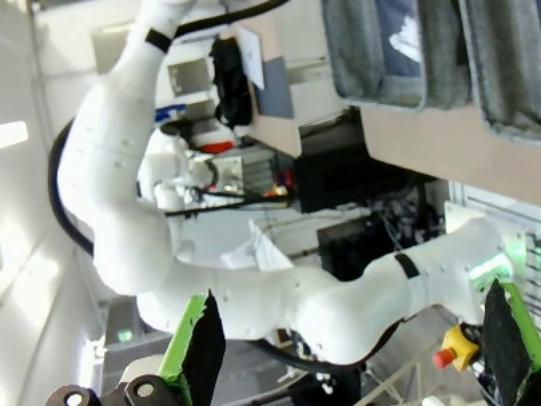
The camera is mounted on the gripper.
Input: How far off is pixel x=513, y=96 from pixel x=250, y=158 (m)?
Output: 1.81 m
Input: How far off is pixel x=397, y=96 from pixel x=27, y=323 (m)?
Output: 3.33 m
Input: How far off is pixel x=287, y=205 from pixel x=214, y=59 (m)?
Output: 0.85 m
